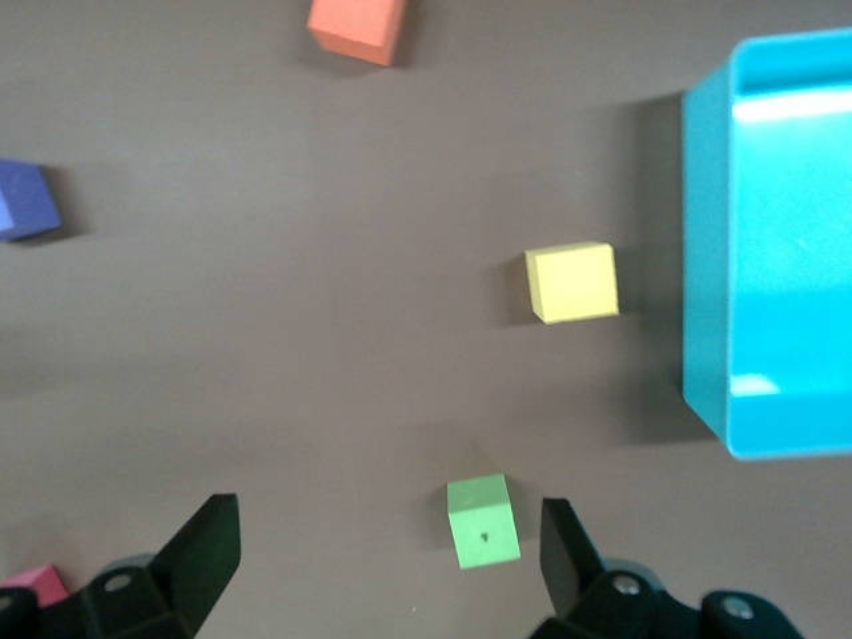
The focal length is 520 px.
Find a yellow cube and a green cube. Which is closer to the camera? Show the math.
Yellow cube: pixel (573, 280), depth ≈ 43.7 cm
Green cube: pixel (482, 521), depth ≈ 48.9 cm
Comparison: 43.7 < 48.9
Closer to the camera: yellow cube
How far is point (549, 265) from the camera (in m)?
0.435
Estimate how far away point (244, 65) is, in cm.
46.7
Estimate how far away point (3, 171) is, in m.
0.449
